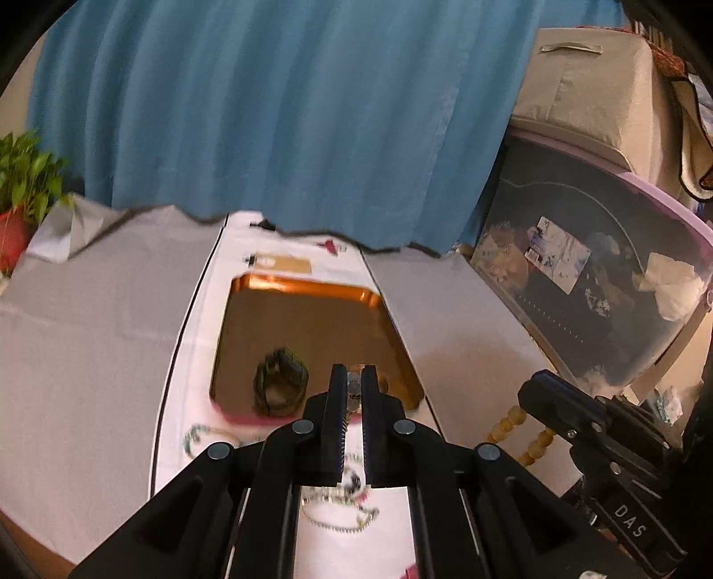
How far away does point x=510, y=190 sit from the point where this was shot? 59.2 centimetres.
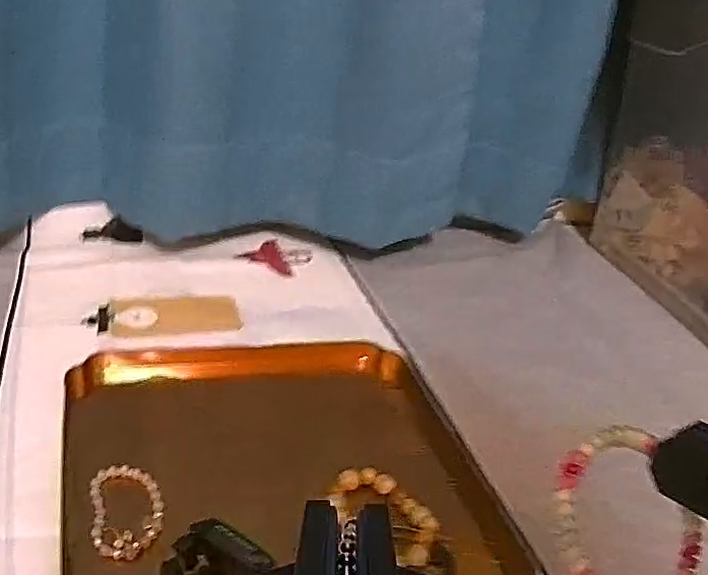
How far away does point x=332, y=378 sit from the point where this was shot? 46.8 centimetres.
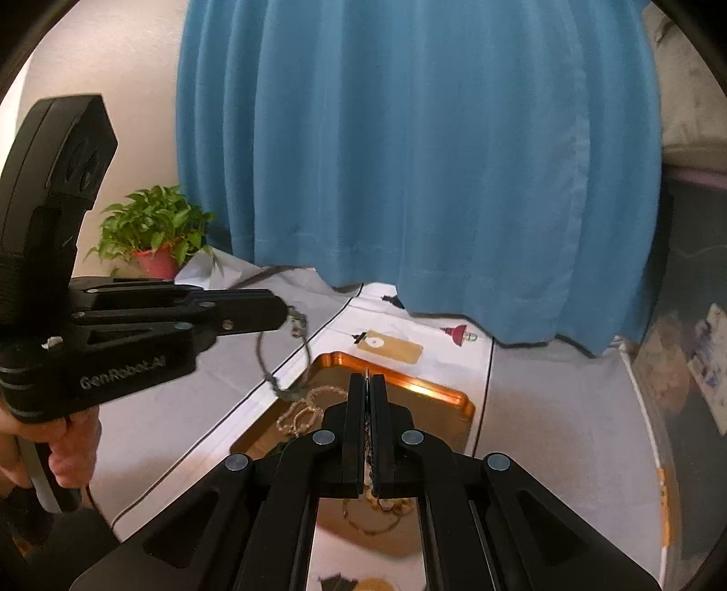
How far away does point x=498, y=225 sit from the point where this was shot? 41.3 centimetres.
